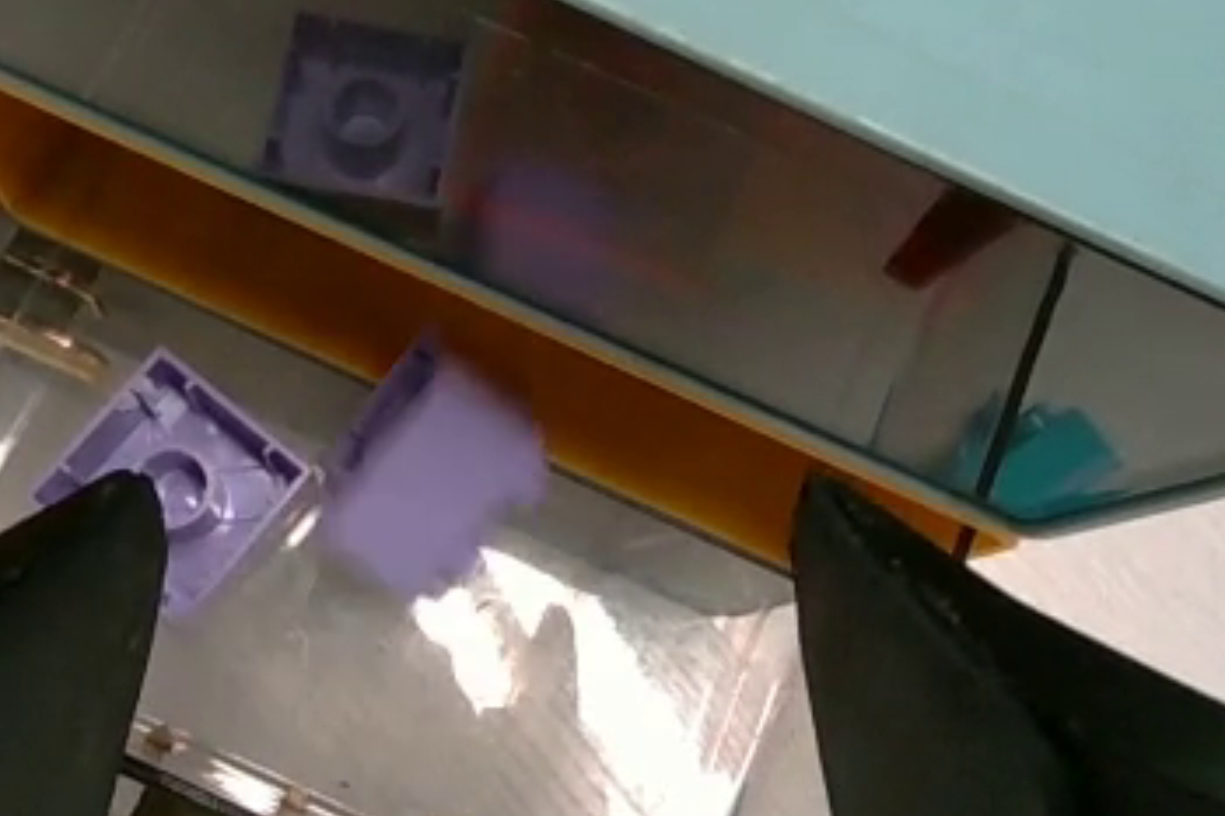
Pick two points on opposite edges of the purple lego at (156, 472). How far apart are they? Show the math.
True size ≈ 3.0 cm
Edges: (97, 422), (246, 549)
Size in the image = sqrt((246 - 97)^2 + (549 - 422)^2) = 196 px
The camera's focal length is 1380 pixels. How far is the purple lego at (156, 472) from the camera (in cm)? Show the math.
Depth = focal length * true size / size in the image = 1380 * 3.0 / 196 = 21.1 cm
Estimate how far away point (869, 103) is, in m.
0.102
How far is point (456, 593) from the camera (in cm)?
31.8
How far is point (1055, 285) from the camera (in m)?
0.113
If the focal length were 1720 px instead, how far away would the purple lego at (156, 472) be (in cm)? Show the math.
Depth = focal length * true size / size in the image = 1720 * 3.0 / 196 = 26.3 cm
